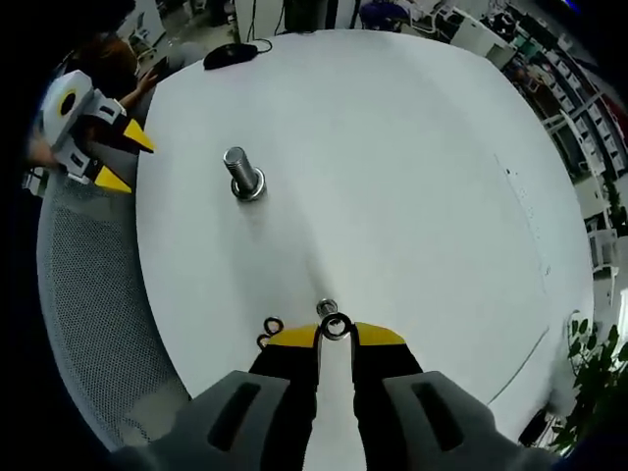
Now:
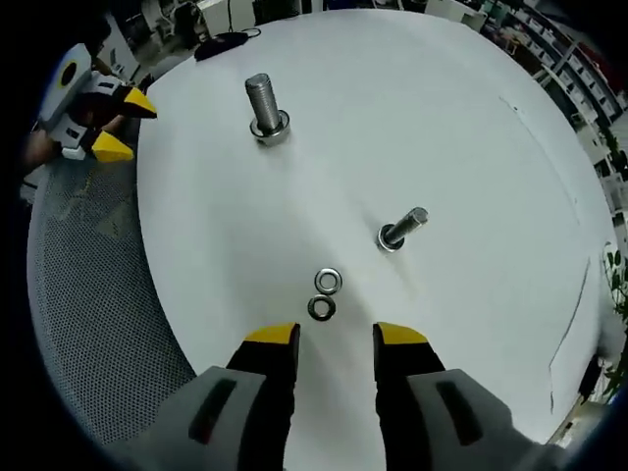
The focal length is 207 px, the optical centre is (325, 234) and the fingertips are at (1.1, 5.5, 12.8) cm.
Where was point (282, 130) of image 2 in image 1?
[257, 192]
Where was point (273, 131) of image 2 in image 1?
[249, 192]
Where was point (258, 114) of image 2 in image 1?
[237, 177]
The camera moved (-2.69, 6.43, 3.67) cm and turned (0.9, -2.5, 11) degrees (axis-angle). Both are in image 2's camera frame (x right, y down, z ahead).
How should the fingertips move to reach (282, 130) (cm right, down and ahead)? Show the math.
In image 1: (257, 192)
Lens distortion: too large to triangulate
Depth ≈ 15.9 cm
Right of the camera ≈ -3.7 cm
Down from the camera ≈ -8.9 cm
Offset = (right, down, depth) − fingertips = (-3.7, -8.9, 15.9) − (1.1, 5.5, 12.8) = (-4.8, -14.4, 3.1) cm
If I closed now, would that point be between the fingertips? no
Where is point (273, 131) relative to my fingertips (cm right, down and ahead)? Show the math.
In image 1: (249, 192)
Lens distortion: too large to triangulate
Depth ≈ 15.9 cm
Right of the camera ≈ -4.5 cm
Down from the camera ≈ -8.8 cm
Offset = (right, down, depth) − fingertips = (-4.5, -8.8, 15.9) − (1.1, 5.5, 12.8) = (-5.6, -14.3, 3.1) cm
If I closed now, would that point be between the fingertips? no
